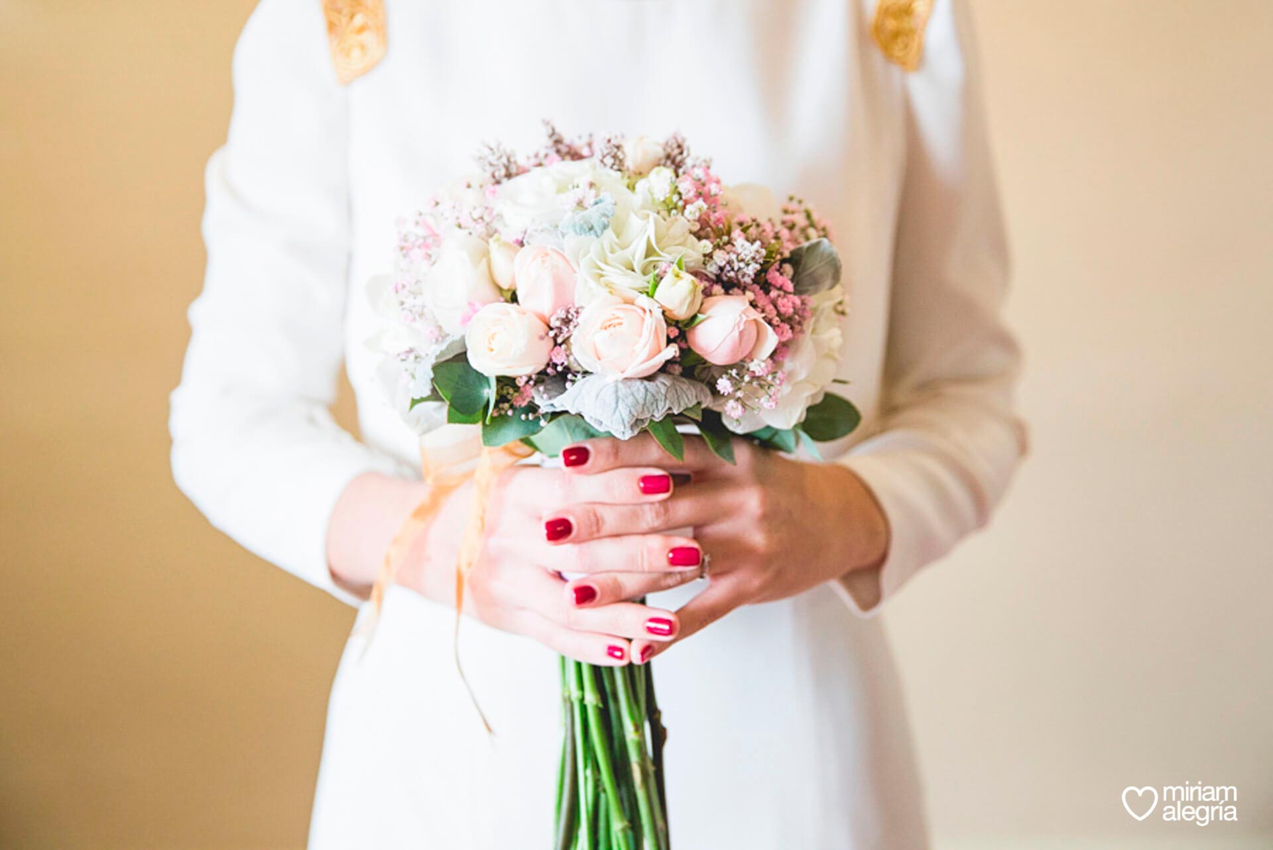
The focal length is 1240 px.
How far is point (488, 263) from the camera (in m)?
0.685
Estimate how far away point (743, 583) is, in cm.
78.2
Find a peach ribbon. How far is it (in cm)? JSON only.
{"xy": [443, 481], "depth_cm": 81.6}
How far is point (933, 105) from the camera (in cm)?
92.3
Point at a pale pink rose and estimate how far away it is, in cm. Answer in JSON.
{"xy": [621, 337], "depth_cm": 63.6}
